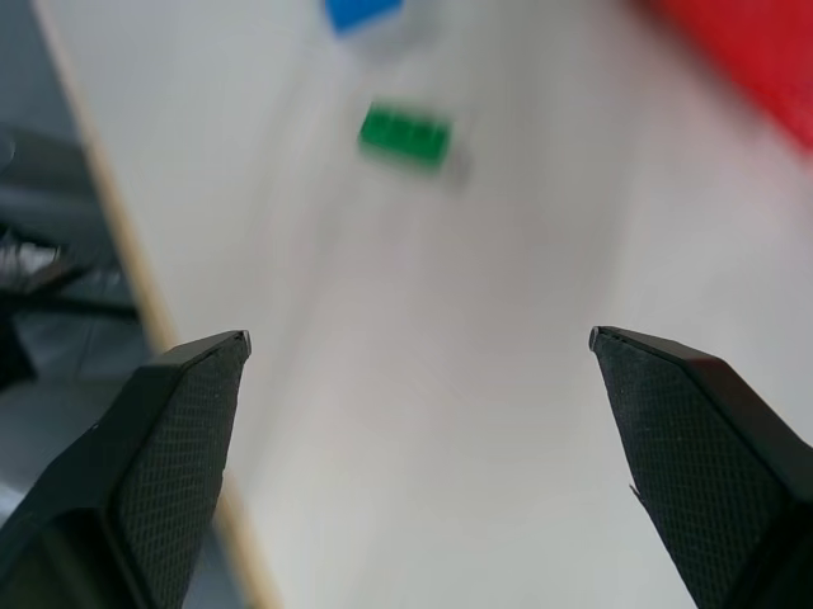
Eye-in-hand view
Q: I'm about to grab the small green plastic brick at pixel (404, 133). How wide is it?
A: ~1.8 centimeters
